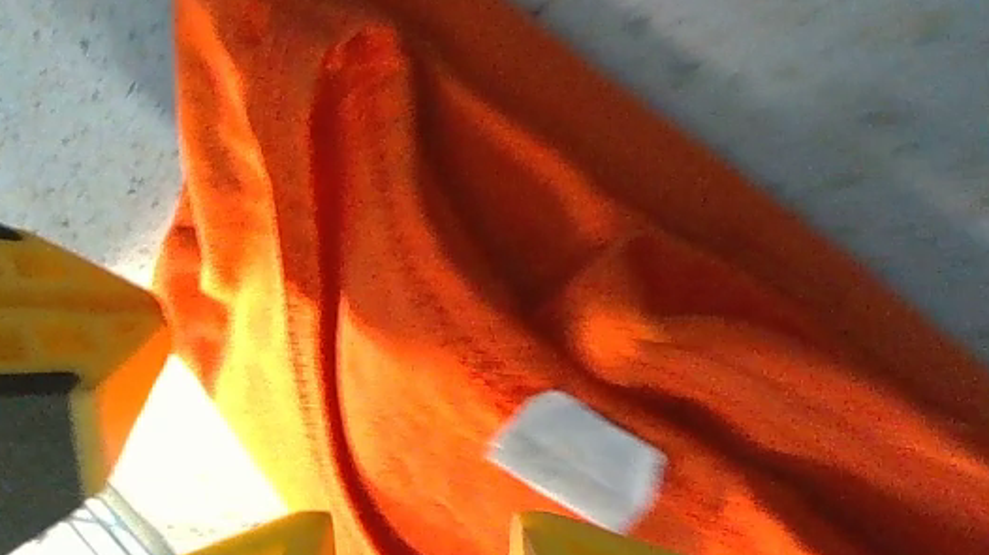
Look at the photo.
### Tell me how long the white label at (576, 458) is, end to end. I need it in cm. Number only.
2.5

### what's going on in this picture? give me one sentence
a crumpled orange cloth with a small white tag on it lies on a pale surface, with yellow gripper parts showing at the left and bottom edges.

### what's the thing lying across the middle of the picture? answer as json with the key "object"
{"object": "crumpled orange cloth"}

### For a two-finger grasp, how wide is the white label at (576, 458), in cm? Number only.
1.5

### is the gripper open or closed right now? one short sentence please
the gripper looks open, with a gap between its two yellow fingers.

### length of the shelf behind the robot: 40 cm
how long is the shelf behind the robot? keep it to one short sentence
the shelf behind the robot is 40 cm long.

